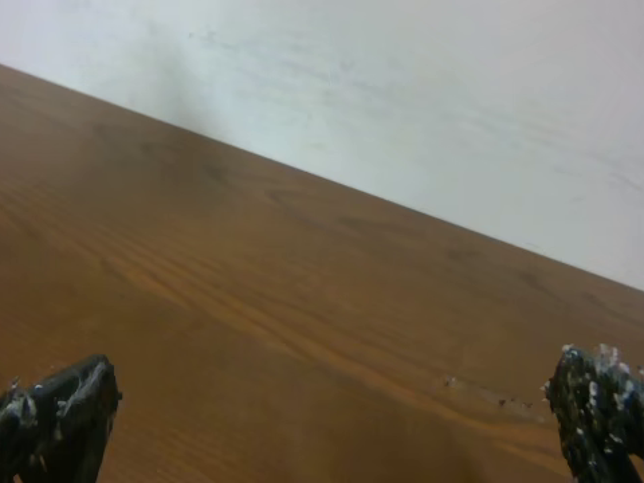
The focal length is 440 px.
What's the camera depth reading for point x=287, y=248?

Approx. 46.0 cm

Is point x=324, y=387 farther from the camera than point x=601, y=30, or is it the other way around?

Point x=601, y=30

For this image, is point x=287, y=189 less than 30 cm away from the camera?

No

